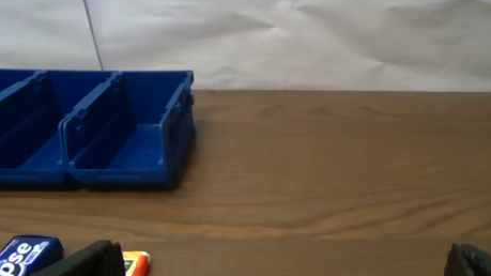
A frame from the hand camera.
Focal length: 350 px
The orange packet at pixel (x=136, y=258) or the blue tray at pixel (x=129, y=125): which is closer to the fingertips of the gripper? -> The orange packet
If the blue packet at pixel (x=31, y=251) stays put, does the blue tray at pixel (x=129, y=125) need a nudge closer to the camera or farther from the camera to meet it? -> Closer
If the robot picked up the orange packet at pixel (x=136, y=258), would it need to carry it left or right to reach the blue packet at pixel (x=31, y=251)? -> Left
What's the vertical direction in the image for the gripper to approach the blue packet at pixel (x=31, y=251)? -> Down
